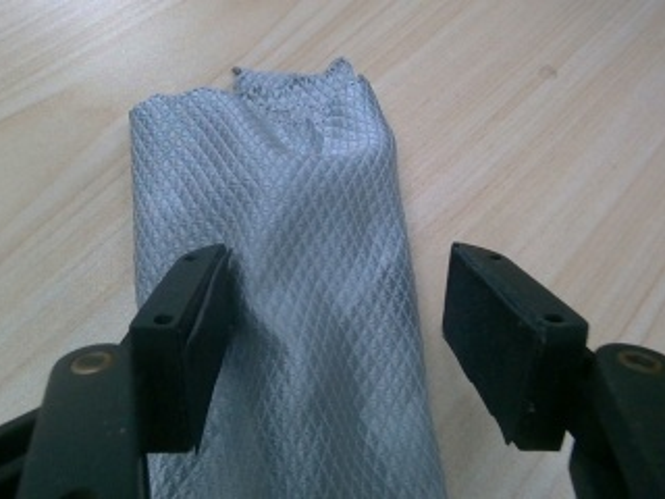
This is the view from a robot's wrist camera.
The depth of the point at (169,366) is 7 cm.
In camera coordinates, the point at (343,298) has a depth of 10 cm.
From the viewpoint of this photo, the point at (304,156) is 10 cm away.
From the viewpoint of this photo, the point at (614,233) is 14 cm away.
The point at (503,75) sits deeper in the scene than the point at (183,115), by 5 cm.
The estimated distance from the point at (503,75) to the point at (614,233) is 6 cm.
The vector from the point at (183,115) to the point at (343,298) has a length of 6 cm.
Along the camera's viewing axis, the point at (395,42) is 16 cm out.
